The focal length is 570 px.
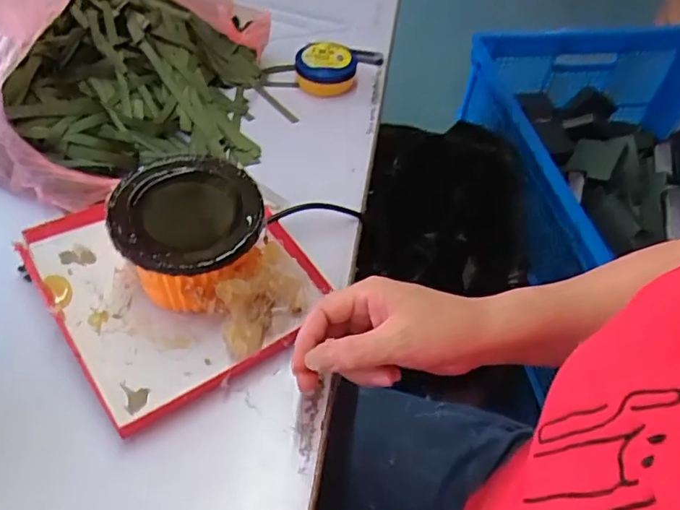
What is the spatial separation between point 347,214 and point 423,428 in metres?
0.220

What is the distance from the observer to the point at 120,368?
16.26 inches

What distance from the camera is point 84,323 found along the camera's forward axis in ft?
1.402

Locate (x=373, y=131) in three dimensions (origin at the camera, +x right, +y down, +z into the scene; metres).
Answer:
(0.036, -0.138, 0.635)

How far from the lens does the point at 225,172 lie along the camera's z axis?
0.452 m

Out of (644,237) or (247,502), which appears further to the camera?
(644,237)

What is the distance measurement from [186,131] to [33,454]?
0.347 m

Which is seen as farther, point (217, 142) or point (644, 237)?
point (644, 237)

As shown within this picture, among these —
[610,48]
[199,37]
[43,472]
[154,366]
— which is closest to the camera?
[43,472]

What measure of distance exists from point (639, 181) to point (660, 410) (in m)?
1.113

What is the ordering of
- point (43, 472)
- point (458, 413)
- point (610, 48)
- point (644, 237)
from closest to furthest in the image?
1. point (43, 472)
2. point (458, 413)
3. point (644, 237)
4. point (610, 48)

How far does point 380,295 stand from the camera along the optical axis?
1.249 feet

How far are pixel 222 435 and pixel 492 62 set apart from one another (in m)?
1.109

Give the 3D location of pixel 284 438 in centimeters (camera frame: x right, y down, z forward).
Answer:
(-4.0, 13.0, 39.8)

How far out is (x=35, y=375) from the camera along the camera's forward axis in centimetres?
39.3

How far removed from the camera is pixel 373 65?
0.728 metres

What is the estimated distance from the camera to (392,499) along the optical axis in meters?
0.530

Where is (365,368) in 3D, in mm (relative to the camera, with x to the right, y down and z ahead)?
(16, 74, 372)

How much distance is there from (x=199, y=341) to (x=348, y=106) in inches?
13.92

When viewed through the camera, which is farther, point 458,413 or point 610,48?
point 610,48

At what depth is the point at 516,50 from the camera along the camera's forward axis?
4.240 ft

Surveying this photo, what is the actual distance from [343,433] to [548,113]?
1096 mm

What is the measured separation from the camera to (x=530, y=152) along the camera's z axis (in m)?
1.141
